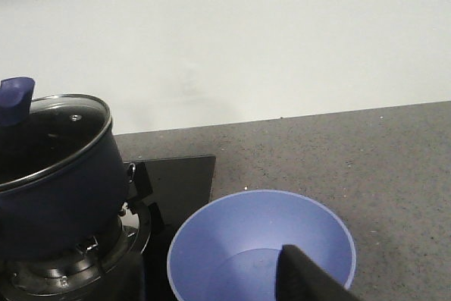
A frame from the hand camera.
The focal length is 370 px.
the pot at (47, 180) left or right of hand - left
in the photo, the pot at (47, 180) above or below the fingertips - above
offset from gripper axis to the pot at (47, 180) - 131 millimetres left; 40 millimetres down
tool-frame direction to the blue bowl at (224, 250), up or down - down
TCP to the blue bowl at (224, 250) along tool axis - 224 millimetres
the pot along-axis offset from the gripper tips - 186 millimetres
